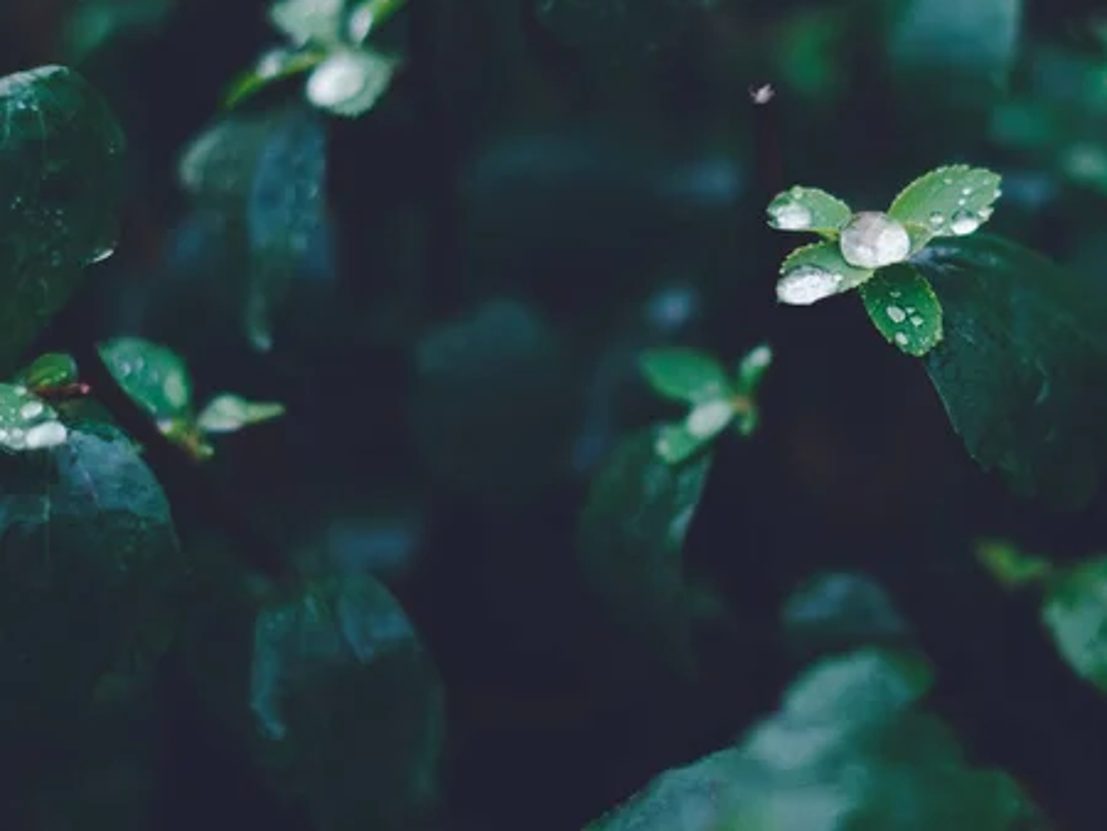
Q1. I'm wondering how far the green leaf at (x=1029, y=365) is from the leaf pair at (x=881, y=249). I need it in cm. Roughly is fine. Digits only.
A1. 2

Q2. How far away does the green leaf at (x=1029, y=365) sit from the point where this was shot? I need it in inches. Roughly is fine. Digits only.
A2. 9

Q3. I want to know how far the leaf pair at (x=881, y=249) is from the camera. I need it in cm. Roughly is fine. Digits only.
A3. 23

